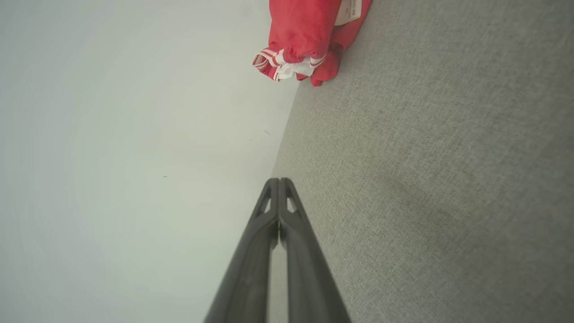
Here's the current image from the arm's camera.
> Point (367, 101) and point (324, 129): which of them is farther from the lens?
Point (324, 129) is the farther one.
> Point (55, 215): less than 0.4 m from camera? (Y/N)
N
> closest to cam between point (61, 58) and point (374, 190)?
Point (374, 190) is closer.
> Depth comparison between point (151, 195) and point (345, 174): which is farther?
Looks like point (151, 195).
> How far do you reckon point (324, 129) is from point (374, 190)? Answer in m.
0.112 m
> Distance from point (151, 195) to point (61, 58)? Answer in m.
They're about 0.338 m apart.
